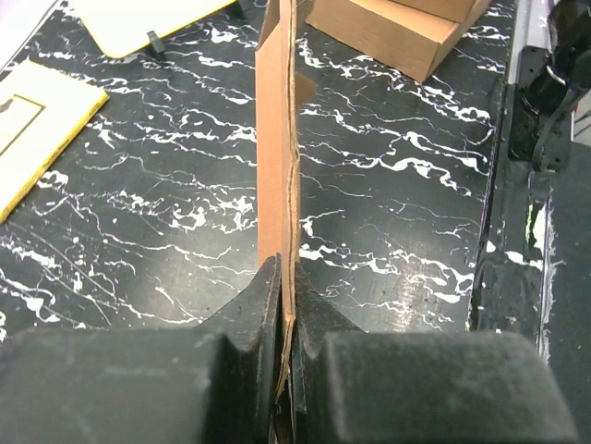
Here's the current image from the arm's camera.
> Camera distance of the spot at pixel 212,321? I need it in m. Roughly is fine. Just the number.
0.09
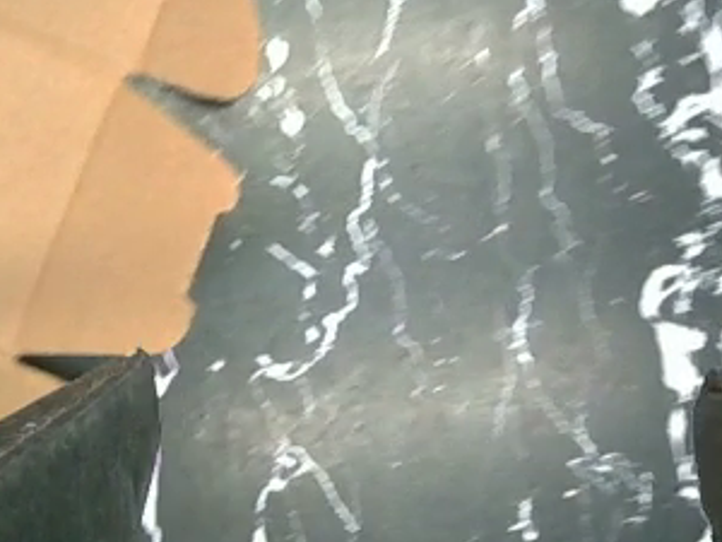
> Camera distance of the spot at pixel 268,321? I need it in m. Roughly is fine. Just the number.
0.31
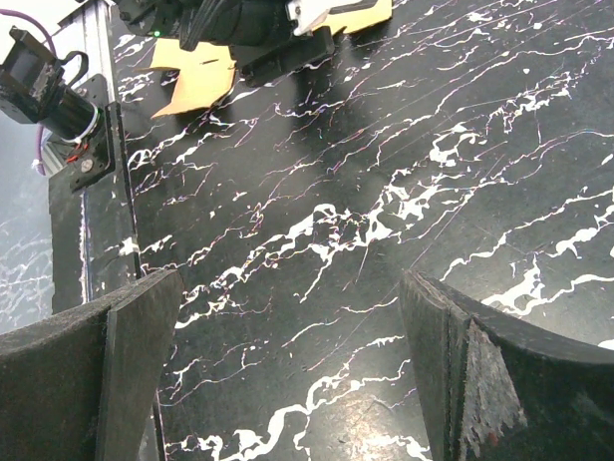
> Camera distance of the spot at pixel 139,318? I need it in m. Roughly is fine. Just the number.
0.12
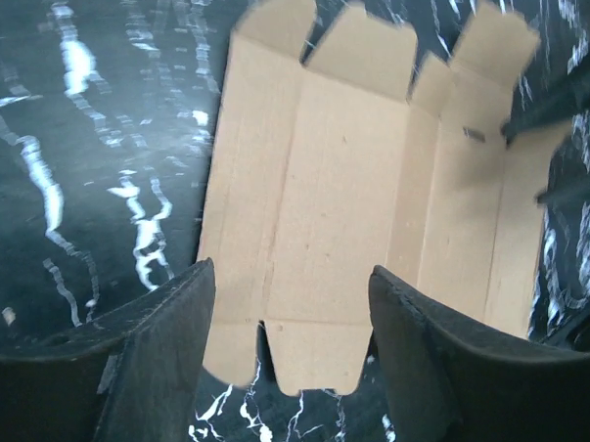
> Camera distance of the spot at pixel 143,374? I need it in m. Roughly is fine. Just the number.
0.08
